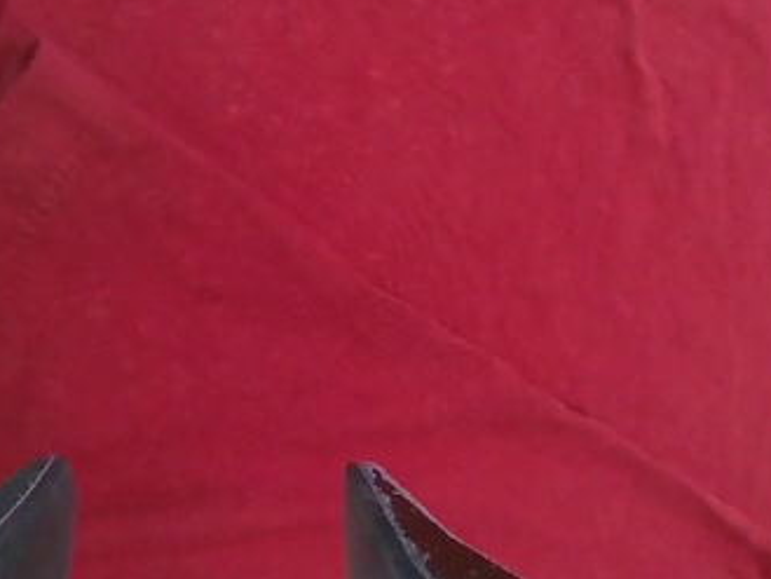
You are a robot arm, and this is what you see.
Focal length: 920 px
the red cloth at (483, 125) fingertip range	18.2 centimeters.
